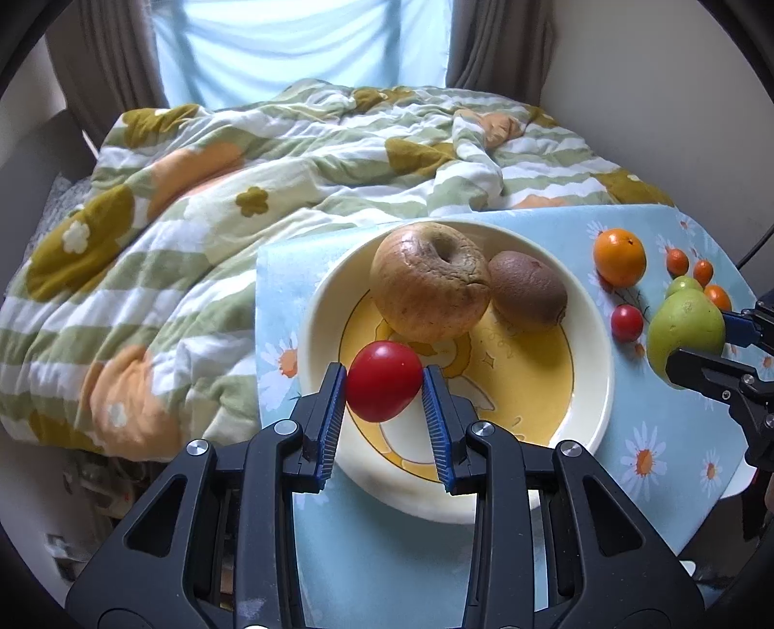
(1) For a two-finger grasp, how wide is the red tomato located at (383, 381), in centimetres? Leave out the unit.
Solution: 3.5
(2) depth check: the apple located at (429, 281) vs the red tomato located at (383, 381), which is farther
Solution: apple
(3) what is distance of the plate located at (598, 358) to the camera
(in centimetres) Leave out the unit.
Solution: 15.9
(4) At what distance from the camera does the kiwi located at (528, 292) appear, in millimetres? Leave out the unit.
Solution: 176
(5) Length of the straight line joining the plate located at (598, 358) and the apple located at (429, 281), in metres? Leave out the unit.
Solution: 0.131
